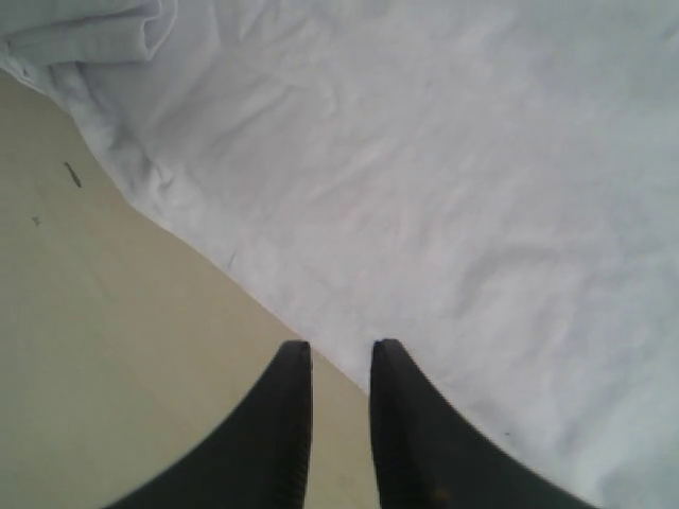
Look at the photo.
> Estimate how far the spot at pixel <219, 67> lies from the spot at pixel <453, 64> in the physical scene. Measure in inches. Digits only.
3.7
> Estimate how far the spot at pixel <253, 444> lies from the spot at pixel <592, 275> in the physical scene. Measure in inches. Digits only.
5.6
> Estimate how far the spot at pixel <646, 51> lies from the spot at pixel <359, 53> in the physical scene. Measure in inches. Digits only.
3.7
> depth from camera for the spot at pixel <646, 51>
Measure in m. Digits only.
0.167
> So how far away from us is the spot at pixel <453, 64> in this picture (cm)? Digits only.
18.6
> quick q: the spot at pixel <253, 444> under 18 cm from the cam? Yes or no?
Yes
